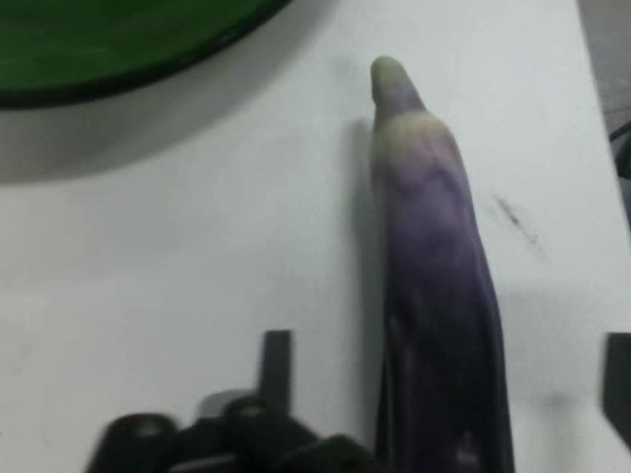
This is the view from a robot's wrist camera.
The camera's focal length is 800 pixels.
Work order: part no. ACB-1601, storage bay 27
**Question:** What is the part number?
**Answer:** ACB-1601

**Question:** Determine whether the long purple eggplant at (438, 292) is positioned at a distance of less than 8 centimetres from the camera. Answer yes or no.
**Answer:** no

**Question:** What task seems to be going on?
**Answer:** Picking up the eggplant

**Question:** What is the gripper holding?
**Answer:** The gripper doesn't appear to be holding anything.

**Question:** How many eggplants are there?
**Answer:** Just one

